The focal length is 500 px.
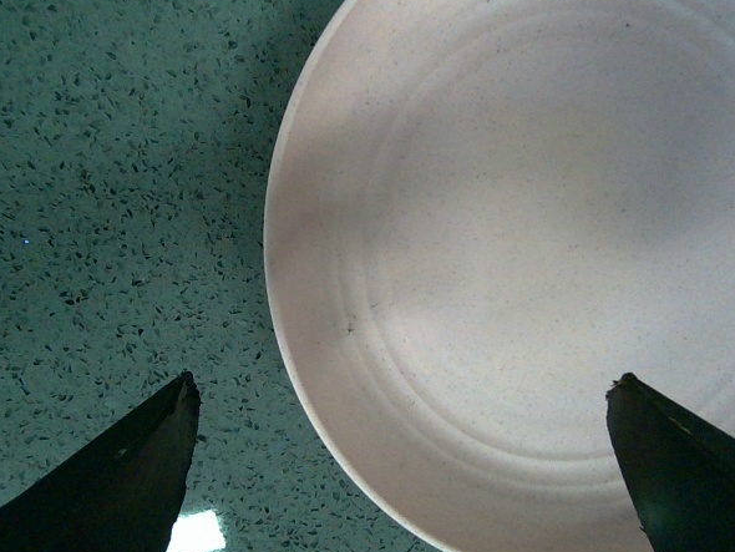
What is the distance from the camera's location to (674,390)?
18.2cm

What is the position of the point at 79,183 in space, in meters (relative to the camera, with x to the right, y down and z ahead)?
(-0.095, -0.030, 0.161)

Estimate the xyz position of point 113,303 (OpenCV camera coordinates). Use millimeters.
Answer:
(-85, 9, 164)

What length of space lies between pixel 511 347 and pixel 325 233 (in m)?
0.076

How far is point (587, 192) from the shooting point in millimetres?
177

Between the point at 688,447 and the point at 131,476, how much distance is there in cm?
8.7

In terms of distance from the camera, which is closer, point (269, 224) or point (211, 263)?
point (269, 224)

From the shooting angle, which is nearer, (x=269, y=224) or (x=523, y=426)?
(x=269, y=224)

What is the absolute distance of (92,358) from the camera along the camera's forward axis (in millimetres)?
164

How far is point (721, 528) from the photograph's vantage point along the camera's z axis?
0.074 metres

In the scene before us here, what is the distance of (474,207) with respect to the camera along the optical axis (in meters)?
0.173

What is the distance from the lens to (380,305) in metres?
0.170

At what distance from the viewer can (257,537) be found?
0.569 feet

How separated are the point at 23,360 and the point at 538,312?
0.177m

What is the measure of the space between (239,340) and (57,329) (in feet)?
0.197

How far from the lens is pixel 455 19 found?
164 millimetres

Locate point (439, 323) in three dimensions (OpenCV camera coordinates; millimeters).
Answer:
(25, 16, 173)

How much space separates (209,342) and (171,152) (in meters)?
0.064

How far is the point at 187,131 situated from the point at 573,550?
0.613ft

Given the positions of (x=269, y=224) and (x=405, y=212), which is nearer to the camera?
(x=269, y=224)

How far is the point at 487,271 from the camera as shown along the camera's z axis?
17.4cm
